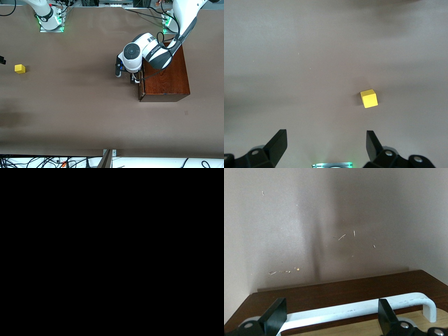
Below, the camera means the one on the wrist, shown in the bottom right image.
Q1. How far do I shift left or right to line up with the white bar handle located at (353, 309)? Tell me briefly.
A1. My estimate is 2 cm to the right.

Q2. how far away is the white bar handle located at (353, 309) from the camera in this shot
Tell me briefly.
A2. 16 cm from the camera.

